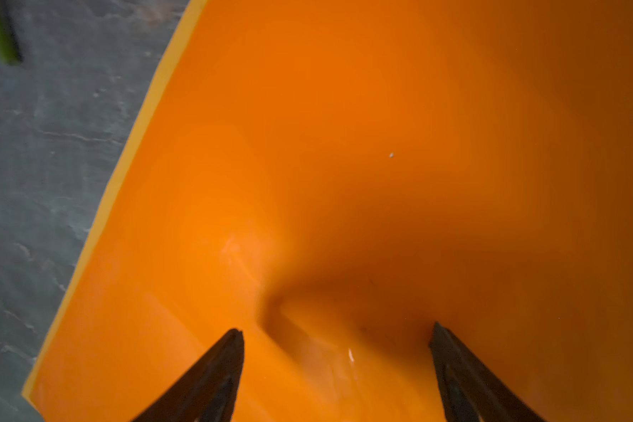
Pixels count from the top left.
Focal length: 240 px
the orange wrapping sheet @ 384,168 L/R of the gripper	Right
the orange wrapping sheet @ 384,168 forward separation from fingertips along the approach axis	1 in
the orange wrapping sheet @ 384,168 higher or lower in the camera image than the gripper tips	Higher
